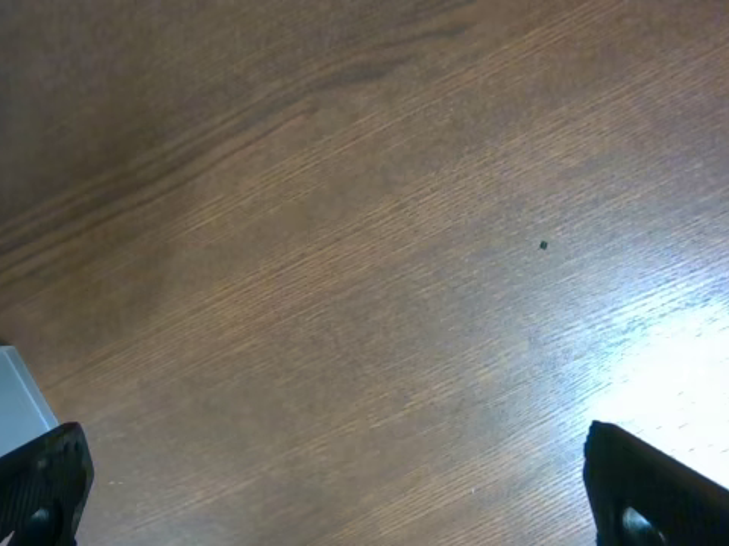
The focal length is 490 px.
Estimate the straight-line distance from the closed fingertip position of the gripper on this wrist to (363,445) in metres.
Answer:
0.210

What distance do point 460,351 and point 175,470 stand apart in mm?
187

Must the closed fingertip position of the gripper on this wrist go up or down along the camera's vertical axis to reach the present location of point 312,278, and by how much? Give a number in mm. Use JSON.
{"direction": "up", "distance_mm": 31}

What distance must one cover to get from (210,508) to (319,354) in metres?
0.117

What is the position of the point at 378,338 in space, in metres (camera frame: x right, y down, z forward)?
(0.008, 0.039, 0.292)

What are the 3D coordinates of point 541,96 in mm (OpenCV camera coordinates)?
(101, -102, 290)

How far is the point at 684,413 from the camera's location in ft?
0.966

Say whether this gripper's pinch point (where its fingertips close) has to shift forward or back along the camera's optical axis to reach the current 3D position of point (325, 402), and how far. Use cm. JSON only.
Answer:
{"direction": "forward", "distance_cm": 19.8}

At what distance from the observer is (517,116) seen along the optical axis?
0.290 meters

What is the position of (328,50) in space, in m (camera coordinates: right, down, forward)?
(-0.021, -0.131, 0.288)

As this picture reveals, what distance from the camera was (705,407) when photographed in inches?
11.59

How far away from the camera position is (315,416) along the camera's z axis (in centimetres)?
29.3

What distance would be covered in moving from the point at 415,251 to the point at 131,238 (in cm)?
17.1

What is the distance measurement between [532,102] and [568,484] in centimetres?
22.2

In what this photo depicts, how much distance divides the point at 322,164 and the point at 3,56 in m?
0.211

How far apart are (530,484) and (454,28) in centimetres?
27.0

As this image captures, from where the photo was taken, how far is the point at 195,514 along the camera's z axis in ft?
0.961

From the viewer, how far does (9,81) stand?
0.940 feet

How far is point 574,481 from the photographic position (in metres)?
0.294

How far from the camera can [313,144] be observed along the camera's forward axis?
289 millimetres

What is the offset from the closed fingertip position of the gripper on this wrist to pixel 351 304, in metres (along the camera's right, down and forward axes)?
(-0.001, -0.016, 0.197)

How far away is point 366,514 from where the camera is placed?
29.4 cm
